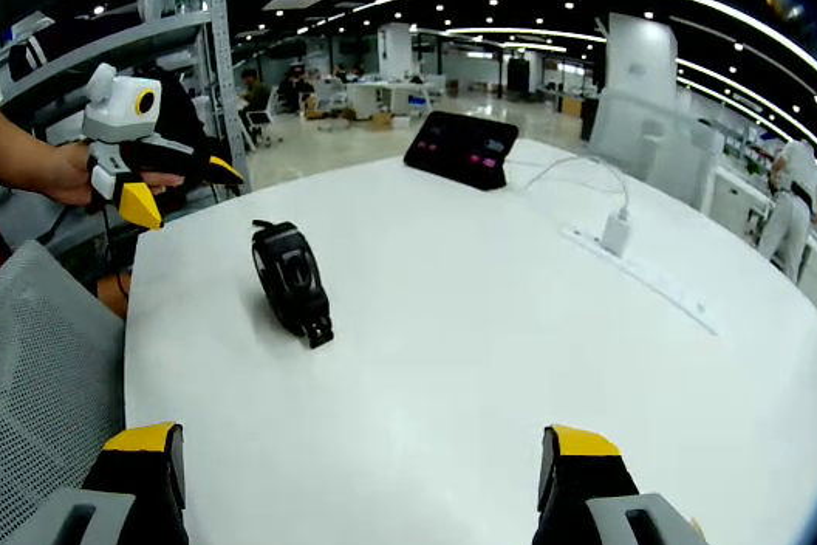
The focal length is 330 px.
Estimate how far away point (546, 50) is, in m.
4.191
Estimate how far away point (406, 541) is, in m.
0.140
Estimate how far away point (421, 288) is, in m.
0.323
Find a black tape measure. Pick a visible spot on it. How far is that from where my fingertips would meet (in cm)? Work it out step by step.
Where the fingertips would meet: at (372, 416), depth ≈ 12.5 cm
Black tape measure: at (285, 260), depth ≈ 27.4 cm
Forward = object depth - fingertip depth = 27.4 - 12.5 = 14.9 cm
Right of the fingertips ≈ -6.9 cm
Down from the fingertips ≈ -6.7 cm
Total distance = √(forward² + right² + down²) = √(14.9² + (-6.9)² + (-6.7)²) = 17.7 cm
